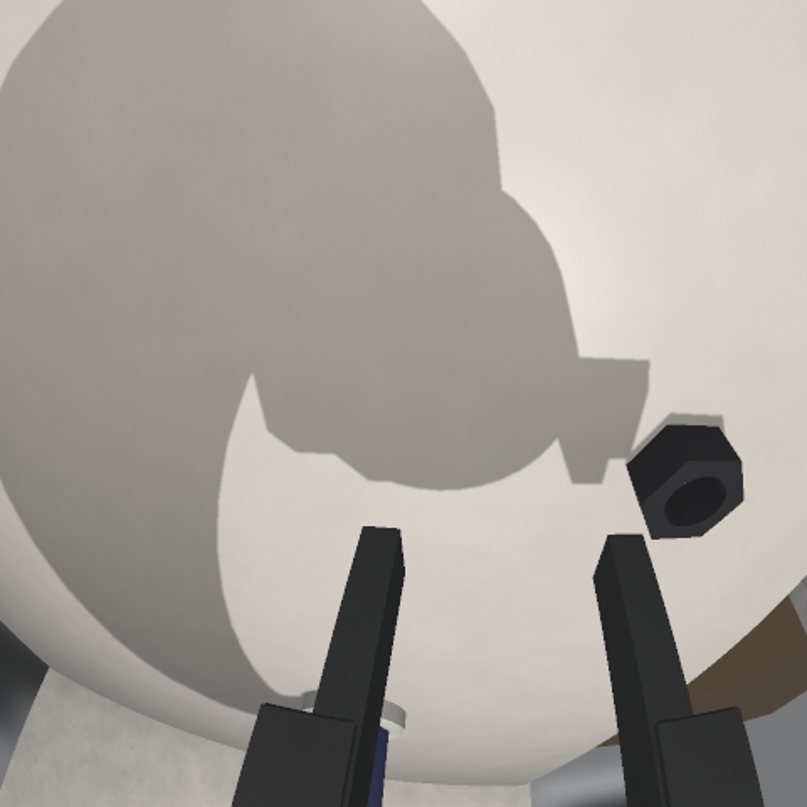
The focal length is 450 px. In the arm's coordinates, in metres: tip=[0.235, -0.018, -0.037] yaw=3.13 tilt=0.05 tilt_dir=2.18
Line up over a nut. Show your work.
Nut: pixel (678, 466)
Where the gripper would land: (498, 476)
Offset right in the picture ≈ 0.058 m
Offset up in the picture ≈ 0.022 m
Picture right, in the arm's axes = (cos(yaw), sin(yaw)) = (cos(3.13), sin(3.13)) = (-1.000, 0.012)
Picture up, in the arm's axes = (-sin(yaw), cos(yaw)) = (-0.012, -1.000)
Move = offset right × picture right + offset up × picture up = 0.058 × (-1.000, 0.012) + 0.022 × (-0.012, -1.000) = (-0.058, -0.021) m
Goal = tip + move = (0.235, -0.018) + (-0.058, -0.021) = (0.177, -0.039) m
Length of the move = √((-0.058)² + (-0.021)²) = 0.062 m
Lined up already (within 0.02 m)? 0.062 ≥ 0.02, so no
